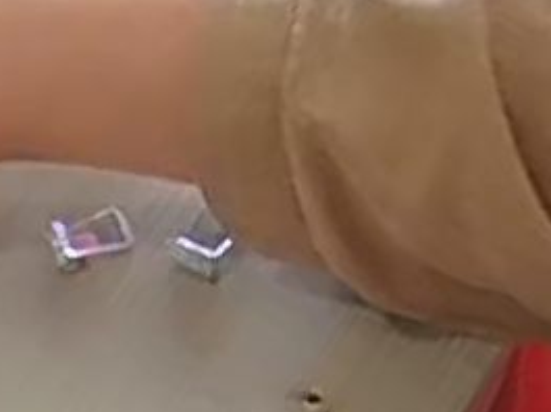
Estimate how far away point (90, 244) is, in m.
0.410
